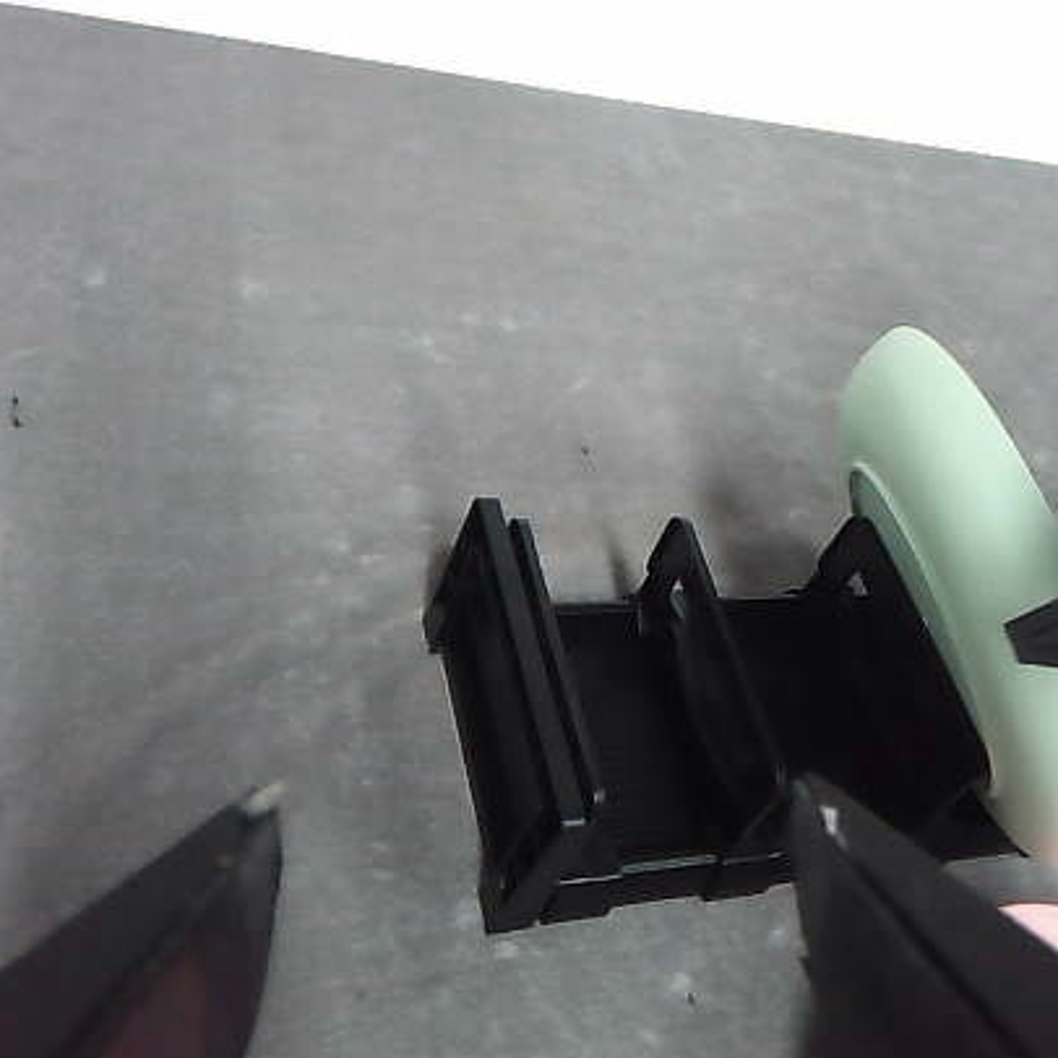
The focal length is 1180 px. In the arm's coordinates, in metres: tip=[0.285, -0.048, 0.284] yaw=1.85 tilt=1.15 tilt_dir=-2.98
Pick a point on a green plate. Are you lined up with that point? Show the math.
Green plate: at (975, 587)
Where the gripper would land if it went straight down: below the image
Offset right in the image ~ 0.155 m
Offset up in the image ~ 0.160 m
Image right, in the arm's axes = (cos(yaw), sin(yaw)) = (cos(1.85), sin(1.85)) = (-0.276, 0.961)
Image up, in the arm's axes = (-sin(yaw), cos(yaw)) = (-0.961, -0.276)
Move = offset right * image right + offset up * image up = 0.155 * (-0.276, 0.961) + 0.160 * (-0.961, -0.276) = (-0.197, 0.105) m
Target = tip + move = (0.285, -0.048) + (-0.197, 0.105) = (0.088, 0.057) m
Distance to move = sqrt((-0.197)**2 + 0.105**2) = 0.223 m
Lined up (within 0.02 m)? 0.223 >= 0.02, so no
